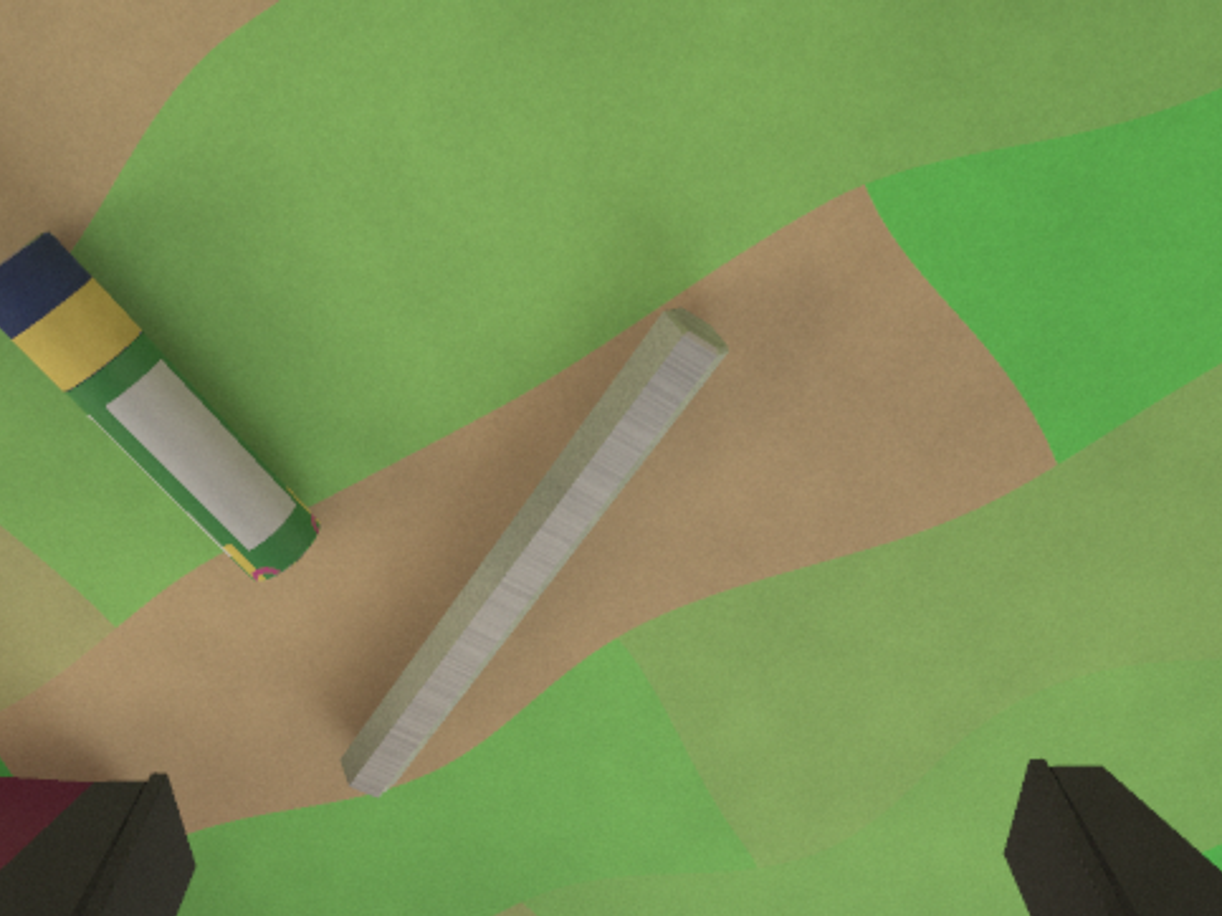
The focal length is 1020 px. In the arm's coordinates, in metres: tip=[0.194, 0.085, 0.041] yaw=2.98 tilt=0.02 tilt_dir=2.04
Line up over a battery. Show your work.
Battery: pixel (145, 406)
Spot straight below the gripper: (592, 616)
Gap right in the image ≈ -0.048 m
Gap up in the image ≈ 0.038 m
Image right, in the arm's axes = (cos(yaw), sin(yaw)) = (cos(2.98), sin(2.98)) = (-0.987, 0.161)
Image up, in the arm's axes = (-sin(yaw), cos(yaw)) = (-0.161, -0.987)
Move = gap right · image right + gap up · image up = -0.048 · (-0.987, 0.161) + 0.038 · (-0.161, -0.987) = (0.041, -0.045) m
New position = tip + move = (0.194, 0.085) + (0.041, -0.045) = (0.235, 0.040) m
Distance to move = √(0.041² + (-0.045)²) = 0.061 m
Lined up before moving (within 0.02 m)? 0.061 ≥ 0.02, so no
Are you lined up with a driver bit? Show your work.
Driver bit: pixel (537, 542)
Spot straight below the gripper: (592, 616)
Gap right in the image ≈ -0.006 m
Gap up in the image ≈ 0.017 m
Image right, in the arm's axes = (cos(yaw), sin(yaw)) = (cos(2.98), sin(2.98)) = (-0.987, 0.161)
Image up, in the arm's axes = (-sin(yaw), cos(yaw)) = (-0.161, -0.987)
Move = gap right · image right + gap up · image up = -0.006 · (-0.987, 0.161) + 0.017 · (-0.161, -0.987) = (0.003, -0.018) m
New position = tip + move = (0.194, 0.085) + (0.003, -0.018) = (0.197, 0.067) m
Distance to move = √(0.003² + (-0.018)²) = 0.018 m
Lined up (within 0.02 m)? 0.018 < 0.02, so yes
